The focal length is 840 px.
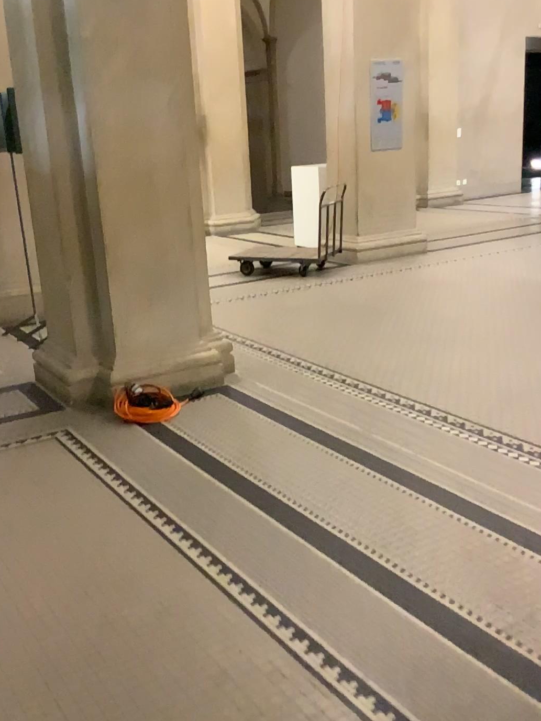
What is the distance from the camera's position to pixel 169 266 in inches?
194

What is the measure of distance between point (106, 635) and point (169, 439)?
5.73ft

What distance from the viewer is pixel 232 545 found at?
3158mm

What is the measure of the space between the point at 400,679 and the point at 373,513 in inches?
41.3

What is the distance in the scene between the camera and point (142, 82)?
4.58 m

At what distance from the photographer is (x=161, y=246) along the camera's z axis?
4.87 metres

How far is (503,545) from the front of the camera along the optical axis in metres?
3.03

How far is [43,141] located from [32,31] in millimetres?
568

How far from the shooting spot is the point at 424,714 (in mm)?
2197

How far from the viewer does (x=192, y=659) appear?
8.19ft

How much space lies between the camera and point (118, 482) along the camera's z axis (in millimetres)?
3788

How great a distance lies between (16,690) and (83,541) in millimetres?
878

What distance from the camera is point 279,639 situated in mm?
2560

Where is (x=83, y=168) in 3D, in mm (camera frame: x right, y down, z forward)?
(-1030, -1055, 4590)

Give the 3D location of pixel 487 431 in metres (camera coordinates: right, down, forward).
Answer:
(1.07, 0.35, 4.14)

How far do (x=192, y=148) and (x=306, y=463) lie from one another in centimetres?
204

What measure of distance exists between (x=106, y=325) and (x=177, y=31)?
1692 millimetres

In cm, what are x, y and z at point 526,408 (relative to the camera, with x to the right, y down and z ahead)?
(135, 25, 439)
